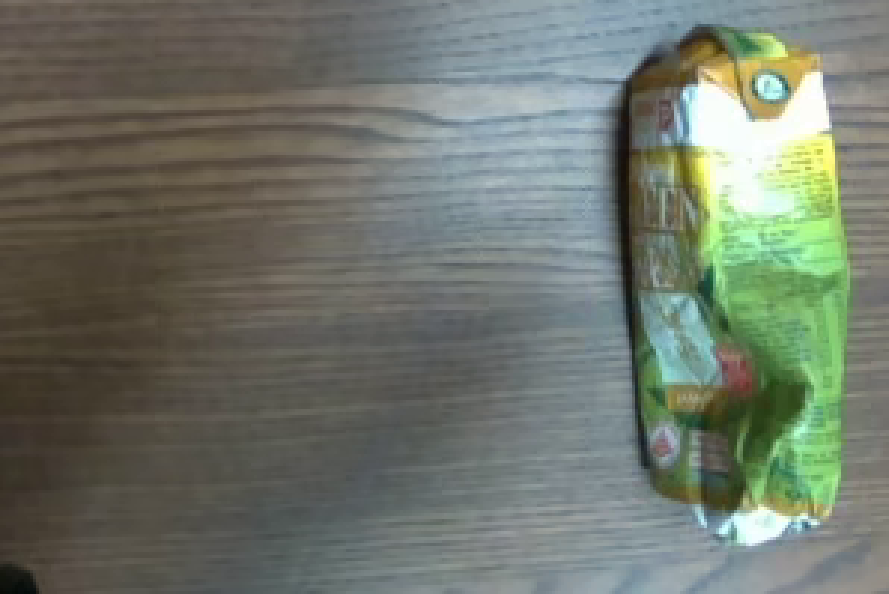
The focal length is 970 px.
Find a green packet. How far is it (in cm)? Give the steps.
Location: (741, 294)
Edges: (714, 29), (760, 544)
Apparent size = √((760 - 714)² + (544 - 29)²) = 517 px
Real size ≈ 14.4 cm
Depth = focal length × real size / apparent size = 970 × 14.4 / 517 = 27.0 cm
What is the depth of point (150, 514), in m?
0.298
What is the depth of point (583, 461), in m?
0.313
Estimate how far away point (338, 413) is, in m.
0.301
